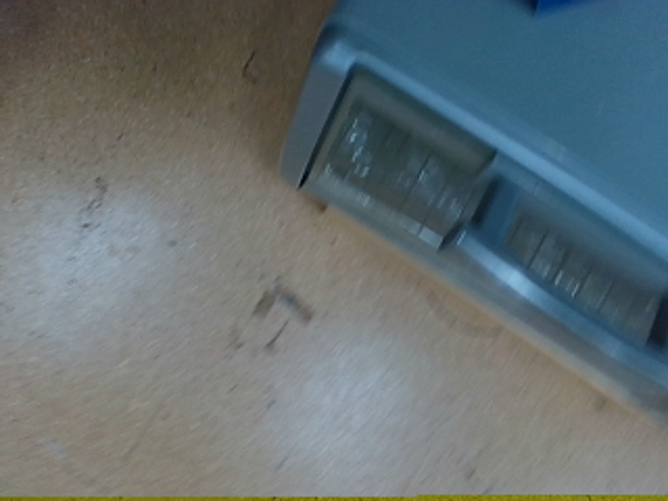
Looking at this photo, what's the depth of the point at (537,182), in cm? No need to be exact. Around 30 cm.
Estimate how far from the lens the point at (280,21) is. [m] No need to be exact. 0.53 m.
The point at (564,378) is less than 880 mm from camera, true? yes
